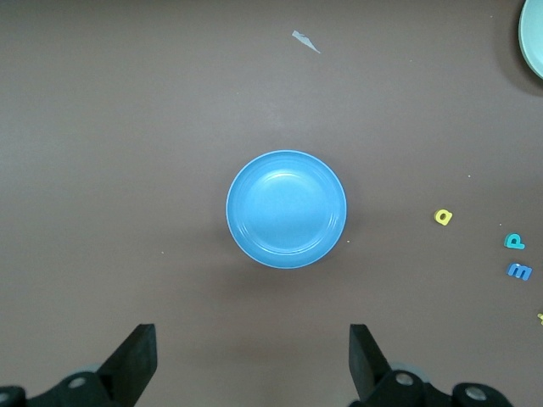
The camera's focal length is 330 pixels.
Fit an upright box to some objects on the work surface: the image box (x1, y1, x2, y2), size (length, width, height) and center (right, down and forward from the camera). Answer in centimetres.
blue plate: [226, 150, 347, 269]; [19.4, 19.2, 1.9]; [2.4, 1.0, 55.6] cm

